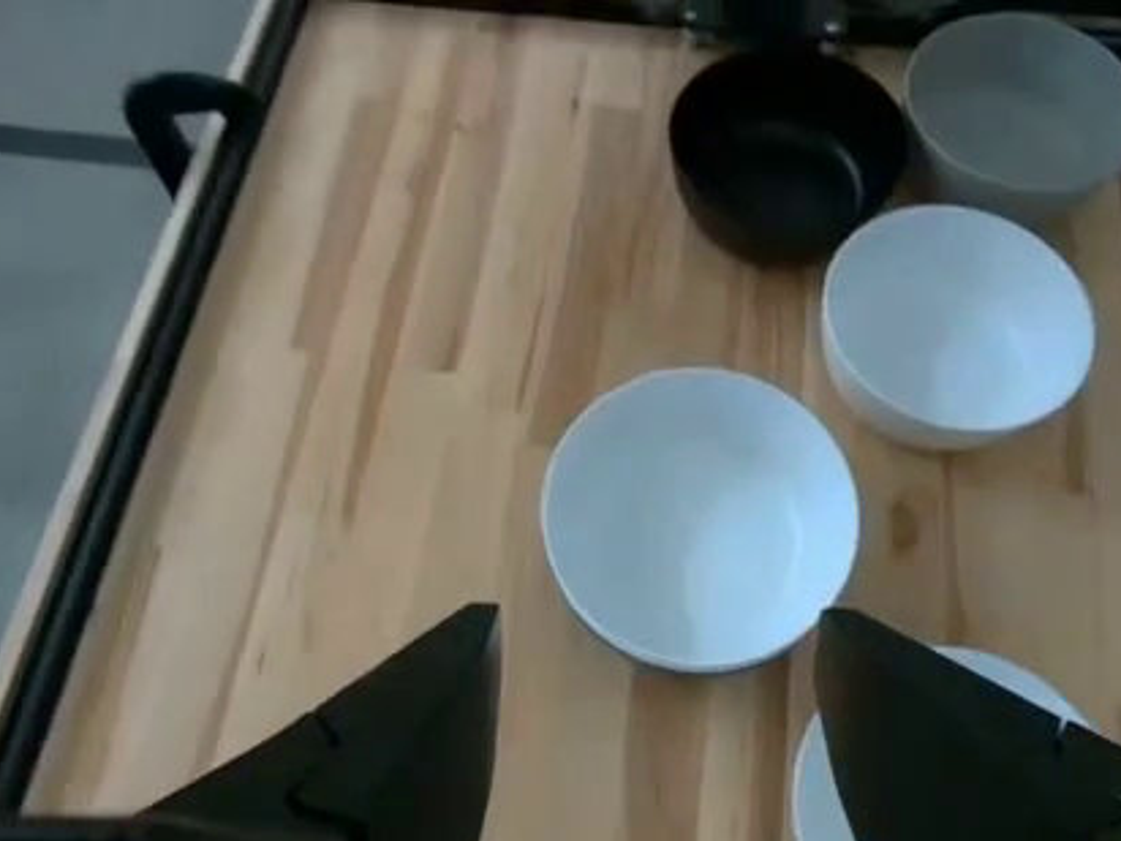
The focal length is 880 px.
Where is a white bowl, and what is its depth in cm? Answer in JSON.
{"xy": [700, 504], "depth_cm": 50.9}
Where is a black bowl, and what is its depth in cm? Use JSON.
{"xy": [790, 132], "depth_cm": 64.0}
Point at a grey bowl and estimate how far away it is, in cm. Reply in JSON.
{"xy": [1018, 93], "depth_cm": 63.4}
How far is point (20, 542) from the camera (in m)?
1.41
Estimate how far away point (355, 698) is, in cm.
7.9
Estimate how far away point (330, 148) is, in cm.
64.6
